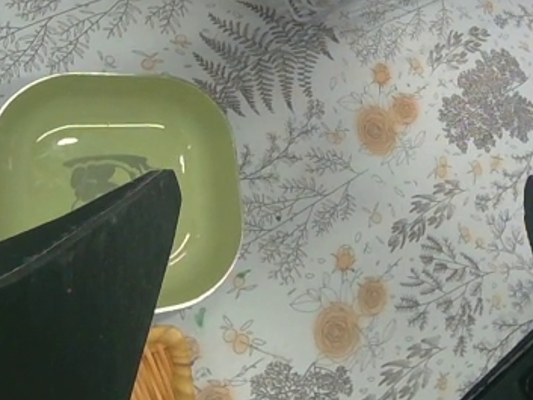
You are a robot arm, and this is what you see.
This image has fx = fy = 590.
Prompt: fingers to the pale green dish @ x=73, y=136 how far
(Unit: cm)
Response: 28.2 centimetres

